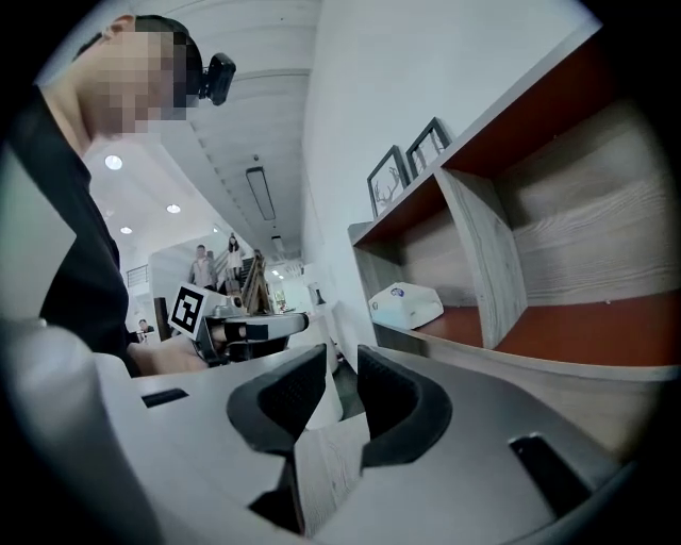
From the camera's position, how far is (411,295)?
274mm

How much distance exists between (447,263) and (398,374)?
0.312 meters

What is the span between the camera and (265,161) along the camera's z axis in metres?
1.680

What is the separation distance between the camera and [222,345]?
0.172 meters

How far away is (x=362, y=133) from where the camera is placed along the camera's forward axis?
0.462 metres

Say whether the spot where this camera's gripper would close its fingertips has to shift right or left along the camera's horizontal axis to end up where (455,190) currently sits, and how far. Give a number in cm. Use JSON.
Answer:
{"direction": "right", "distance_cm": 13.1}

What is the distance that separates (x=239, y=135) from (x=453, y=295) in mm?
2151

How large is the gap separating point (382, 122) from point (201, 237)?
4.387 meters

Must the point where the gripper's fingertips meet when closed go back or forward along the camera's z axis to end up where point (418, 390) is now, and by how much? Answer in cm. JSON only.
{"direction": "back", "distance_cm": 5.0}

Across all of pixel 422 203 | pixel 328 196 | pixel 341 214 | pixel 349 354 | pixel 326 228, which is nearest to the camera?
pixel 422 203

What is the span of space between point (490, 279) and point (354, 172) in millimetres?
620

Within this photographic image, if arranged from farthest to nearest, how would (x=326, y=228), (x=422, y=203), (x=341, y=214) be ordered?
1. (x=326, y=228)
2. (x=341, y=214)
3. (x=422, y=203)

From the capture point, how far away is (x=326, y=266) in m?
1.557

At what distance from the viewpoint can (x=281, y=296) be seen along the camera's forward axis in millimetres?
3619

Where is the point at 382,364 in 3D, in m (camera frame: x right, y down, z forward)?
(0.023, 0.052, 0.080)

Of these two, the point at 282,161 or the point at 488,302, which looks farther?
the point at 282,161

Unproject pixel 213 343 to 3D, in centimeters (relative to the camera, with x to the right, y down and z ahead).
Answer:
(-15.7, 9.0, 15.7)

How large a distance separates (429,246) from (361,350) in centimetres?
33.0

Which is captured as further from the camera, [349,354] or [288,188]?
[288,188]

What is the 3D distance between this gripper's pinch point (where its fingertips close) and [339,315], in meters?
1.345

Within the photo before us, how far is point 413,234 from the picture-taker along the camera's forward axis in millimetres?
385

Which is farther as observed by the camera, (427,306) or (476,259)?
(427,306)

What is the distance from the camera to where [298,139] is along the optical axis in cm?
152.1

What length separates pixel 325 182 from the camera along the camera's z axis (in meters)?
1.014

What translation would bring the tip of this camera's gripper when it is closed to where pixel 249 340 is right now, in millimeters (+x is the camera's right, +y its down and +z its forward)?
(-108, 34, 70)

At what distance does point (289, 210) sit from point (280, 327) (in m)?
3.159

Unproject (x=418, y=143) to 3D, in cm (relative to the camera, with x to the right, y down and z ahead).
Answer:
(16.5, -27.1, 27.1)
